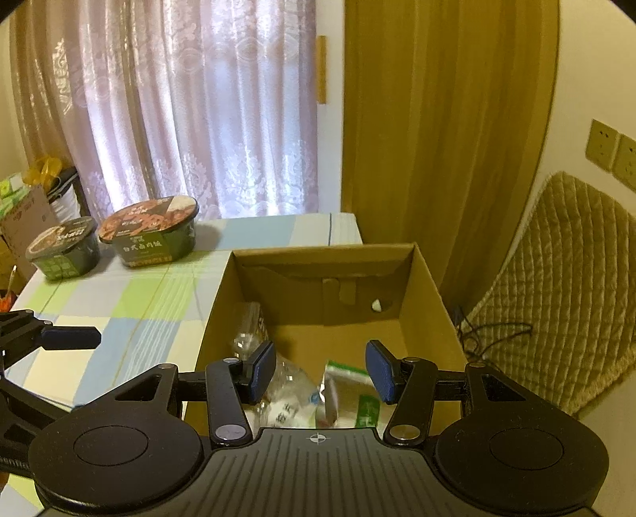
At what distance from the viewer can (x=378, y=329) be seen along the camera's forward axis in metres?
0.394

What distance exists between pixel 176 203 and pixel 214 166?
1008 millimetres

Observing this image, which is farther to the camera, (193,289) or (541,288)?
(541,288)

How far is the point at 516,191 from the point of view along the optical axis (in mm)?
609

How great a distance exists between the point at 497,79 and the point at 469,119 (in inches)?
4.75

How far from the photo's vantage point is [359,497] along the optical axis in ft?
0.130

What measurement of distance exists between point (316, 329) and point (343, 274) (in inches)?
3.86

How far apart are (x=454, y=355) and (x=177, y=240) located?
0.468 m

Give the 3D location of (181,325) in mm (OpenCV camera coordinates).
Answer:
(-202, 74, 405)

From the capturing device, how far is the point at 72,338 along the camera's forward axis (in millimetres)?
164

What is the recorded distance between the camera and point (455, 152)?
546 mm

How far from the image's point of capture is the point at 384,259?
0.328 metres

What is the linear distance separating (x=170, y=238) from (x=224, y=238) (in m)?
0.120

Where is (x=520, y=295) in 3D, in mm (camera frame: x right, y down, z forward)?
(479, 48, 583)

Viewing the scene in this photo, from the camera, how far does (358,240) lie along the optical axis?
1.822ft

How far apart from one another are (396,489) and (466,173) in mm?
679

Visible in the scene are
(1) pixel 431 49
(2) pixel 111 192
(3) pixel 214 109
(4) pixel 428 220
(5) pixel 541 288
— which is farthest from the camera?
(2) pixel 111 192

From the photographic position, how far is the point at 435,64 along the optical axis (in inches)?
16.65

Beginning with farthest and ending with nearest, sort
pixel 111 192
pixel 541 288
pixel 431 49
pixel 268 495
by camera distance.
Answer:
pixel 111 192 → pixel 541 288 → pixel 431 49 → pixel 268 495

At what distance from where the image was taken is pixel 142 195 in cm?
133.6

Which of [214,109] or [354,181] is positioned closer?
[354,181]

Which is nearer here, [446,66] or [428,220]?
[446,66]

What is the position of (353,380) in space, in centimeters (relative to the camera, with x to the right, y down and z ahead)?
(3.2, 9.4, 25.2)
